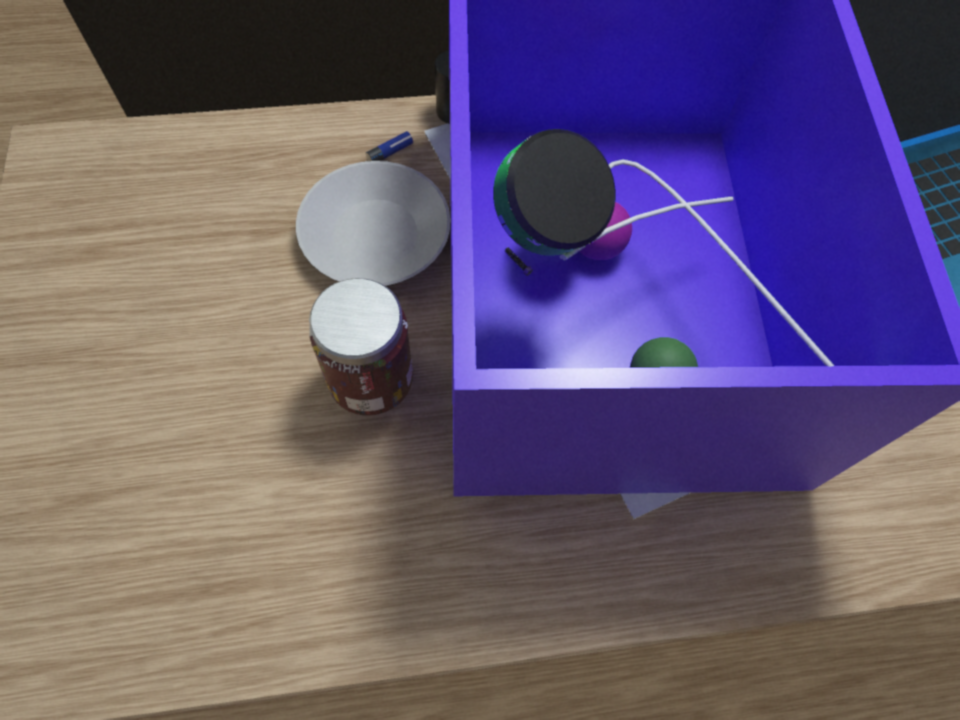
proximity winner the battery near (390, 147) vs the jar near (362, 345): jar
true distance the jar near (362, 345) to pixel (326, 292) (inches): 2
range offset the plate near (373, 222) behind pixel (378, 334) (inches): 7
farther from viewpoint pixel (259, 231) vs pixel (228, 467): pixel (259, 231)
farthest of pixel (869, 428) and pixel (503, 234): pixel (503, 234)
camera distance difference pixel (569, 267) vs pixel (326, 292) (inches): 6
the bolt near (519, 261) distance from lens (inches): 27
